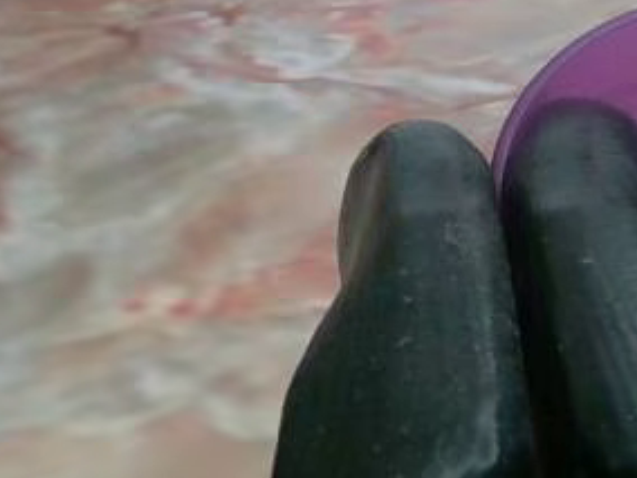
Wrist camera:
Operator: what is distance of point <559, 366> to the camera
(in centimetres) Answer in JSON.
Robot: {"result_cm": 6.6}
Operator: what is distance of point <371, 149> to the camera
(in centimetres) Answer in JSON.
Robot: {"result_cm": 9.9}
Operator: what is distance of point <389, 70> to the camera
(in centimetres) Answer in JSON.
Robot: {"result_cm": 62.4}
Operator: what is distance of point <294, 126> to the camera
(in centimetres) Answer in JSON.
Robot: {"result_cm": 56.5}
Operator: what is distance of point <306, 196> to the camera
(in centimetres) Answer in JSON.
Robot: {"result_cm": 48.5}
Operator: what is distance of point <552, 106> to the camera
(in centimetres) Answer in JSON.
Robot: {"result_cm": 10.0}
